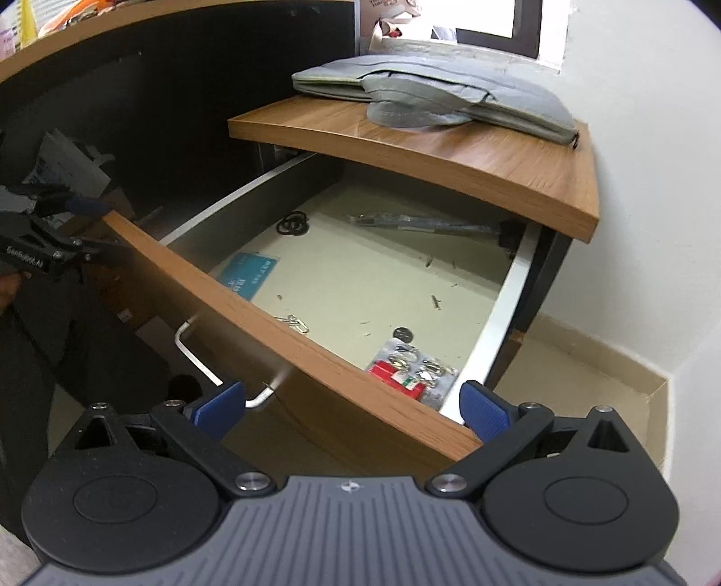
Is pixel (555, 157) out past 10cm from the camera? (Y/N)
Y

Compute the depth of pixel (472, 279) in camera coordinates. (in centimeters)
35.6

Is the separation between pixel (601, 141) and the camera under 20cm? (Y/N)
N

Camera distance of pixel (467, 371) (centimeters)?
20.3

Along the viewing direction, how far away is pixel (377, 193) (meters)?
0.471

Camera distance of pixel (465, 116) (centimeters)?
31.7

